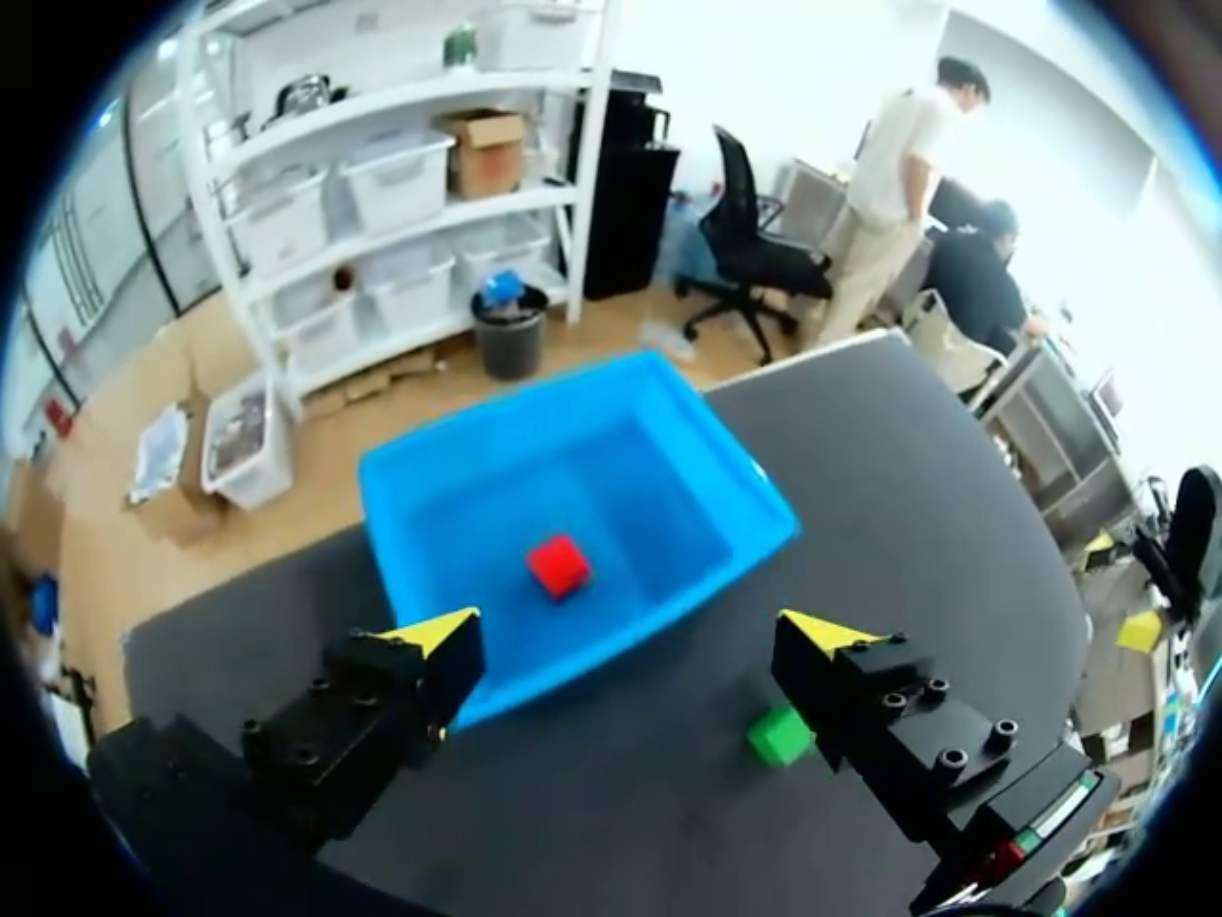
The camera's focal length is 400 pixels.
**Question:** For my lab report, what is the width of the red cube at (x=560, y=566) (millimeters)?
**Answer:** 33 millimeters

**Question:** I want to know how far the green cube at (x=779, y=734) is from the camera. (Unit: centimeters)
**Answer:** 19.9 centimeters

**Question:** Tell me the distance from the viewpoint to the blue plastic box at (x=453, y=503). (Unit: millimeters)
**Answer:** 274 millimeters

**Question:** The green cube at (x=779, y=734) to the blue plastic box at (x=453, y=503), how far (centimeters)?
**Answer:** 27.4 centimeters

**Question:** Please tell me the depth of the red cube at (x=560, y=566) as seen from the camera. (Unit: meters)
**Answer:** 0.237 meters

